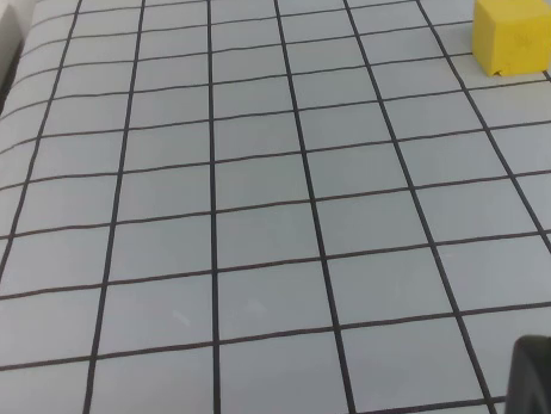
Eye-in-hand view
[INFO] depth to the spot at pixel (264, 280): 0.319 metres.
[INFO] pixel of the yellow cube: (513, 32)
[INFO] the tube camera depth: Can't see any tube.
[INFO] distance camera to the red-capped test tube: Red-capped test tube not visible.
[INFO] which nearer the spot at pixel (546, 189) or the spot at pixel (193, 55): The spot at pixel (546, 189).
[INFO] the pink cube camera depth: Not visible.
